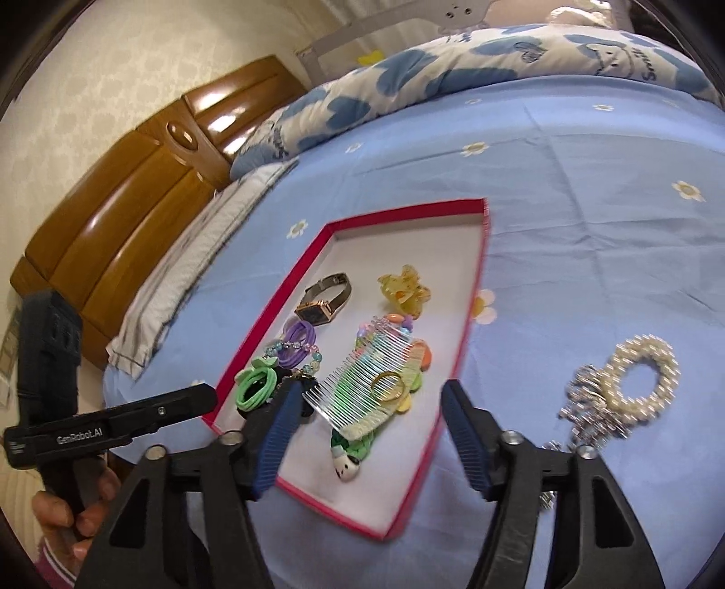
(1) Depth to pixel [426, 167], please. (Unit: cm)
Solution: Its depth is about 39 centimetres.
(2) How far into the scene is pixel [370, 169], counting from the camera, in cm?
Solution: Somewhere near 47 centimetres.
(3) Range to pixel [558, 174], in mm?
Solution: 248 millimetres, roughly.
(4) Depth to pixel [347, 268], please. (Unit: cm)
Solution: That's 32 centimetres.
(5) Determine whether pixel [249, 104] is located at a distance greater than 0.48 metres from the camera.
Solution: Yes.
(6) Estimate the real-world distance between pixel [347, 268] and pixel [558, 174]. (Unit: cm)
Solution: About 29 centimetres apart.
